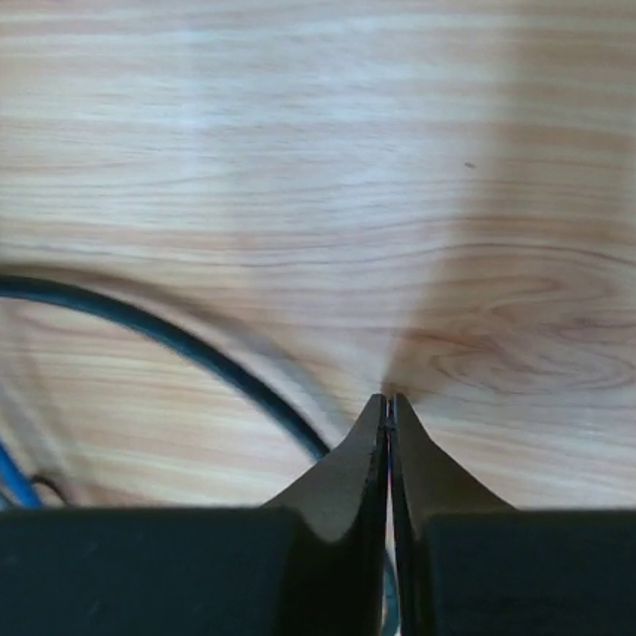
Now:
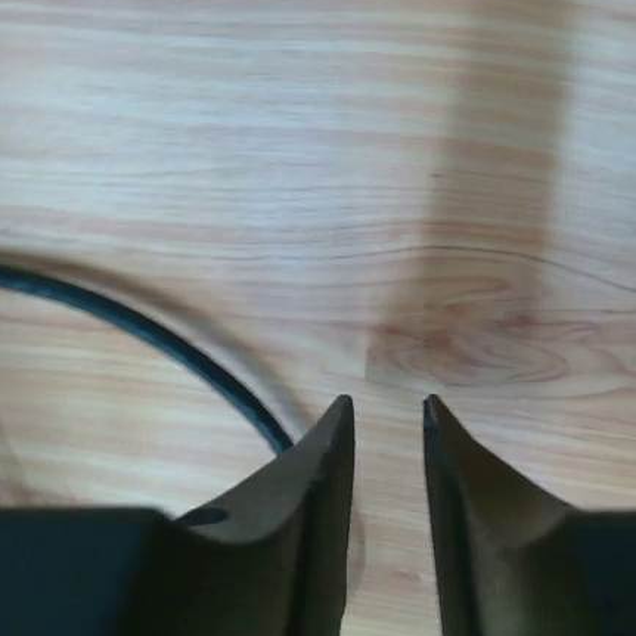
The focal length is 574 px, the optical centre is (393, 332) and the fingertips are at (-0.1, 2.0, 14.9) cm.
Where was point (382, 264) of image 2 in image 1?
[417, 266]
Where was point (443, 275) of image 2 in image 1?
[486, 275]
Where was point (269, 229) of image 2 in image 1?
[293, 233]
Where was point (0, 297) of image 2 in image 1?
[49, 310]
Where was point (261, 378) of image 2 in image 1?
[303, 386]
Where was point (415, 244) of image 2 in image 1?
[452, 242]
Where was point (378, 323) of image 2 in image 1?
[417, 329]
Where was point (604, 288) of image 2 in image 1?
out of view
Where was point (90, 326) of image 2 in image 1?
[132, 337]
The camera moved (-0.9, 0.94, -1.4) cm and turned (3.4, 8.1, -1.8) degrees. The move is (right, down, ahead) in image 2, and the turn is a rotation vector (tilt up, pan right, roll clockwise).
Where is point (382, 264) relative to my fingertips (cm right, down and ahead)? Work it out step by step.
In image 1: (417, 266)
Lens distortion: small
Without the rotation = (417, 266) rotated by (-3.4, -8.1, 1.8) degrees = (337, 300)
Shift in x = 337 − 382 = -45 px
Pixels from centre = 337 − 393 = -56 px
Depth = (focal length × move right − pixels from centre × move ahead) / shift = (574 × (-0.9) − (-56) × (-1.4)) / (-45) = (-516.6 − 78.4) / (-45) = -595 / (-45) = 13.2 cm
Right of the camera = (x − centre x) × depth / focal length = (382 − 393) × 13.2 / 574 = -0.3 cm
Down from the camera = (y − centre y) × depth / focal length = (264 − 332) × 13.2 / 574 = -1.6 cm
From the fingertips = (right, down, depth) − fingertips = (-0.3, -1.6, 13.2) − (-0.1, 2.0, 14.9) = (-0.2, -3.6, -1.7) cm
Between the fingers? no
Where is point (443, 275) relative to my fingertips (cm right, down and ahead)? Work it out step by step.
In image 1: (486, 275)
Lens distortion: small
Without the rotation = (486, 275) rotated by (-3.4, -8.1, 1.8) degrees = (405, 311)
Shift in x = 405 − 443 = -38 px
Pixels from centre = 405 − 393 = 12 px
Depth = (focal length × move right − pixels from centre × move ahead) / shift = (574 × (-0.9) − 12 × (-1.4)) / (-38) = (-516.6 − (-16.8)) / (-38) = -499.8 / (-38) = 13.2 cm
Right of the camera = (x − centre x) × depth / focal length = (443 − 393) × 13.2 / 574 = 1.1 cm
Down from the camera = (y − centre y) × depth / focal length = (275 − 332) × 13.2 / 574 = -1.3 cm
From the fingertips = (right, down, depth) − fingertips = (1.1, -1.3, 13.2) − (-0.1, 2.0, 14.9) = (1.2, -3.3, -1.7) cm
Between the fingers? no
